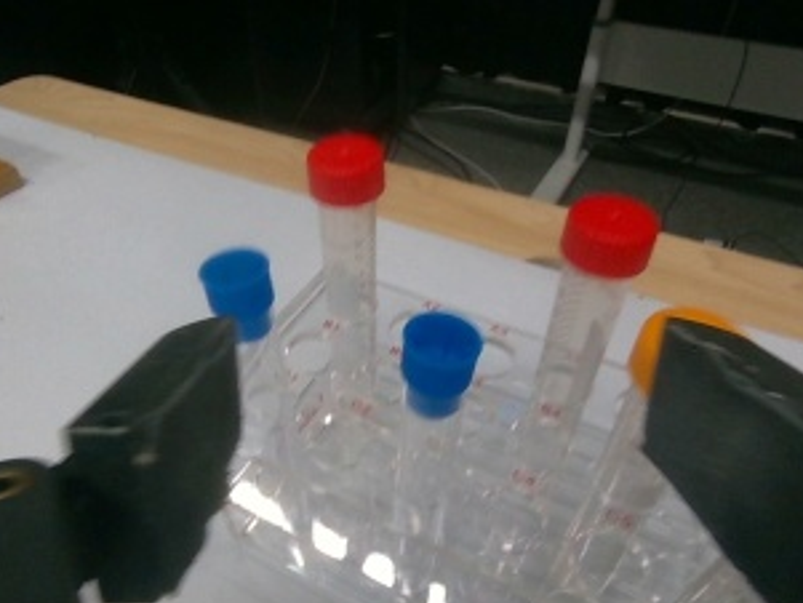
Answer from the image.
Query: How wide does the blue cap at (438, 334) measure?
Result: Approximately 1.4 cm.
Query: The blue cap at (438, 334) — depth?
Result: Approximately 12.1 cm.
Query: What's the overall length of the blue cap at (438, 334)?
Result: Approximately 2.3 cm.
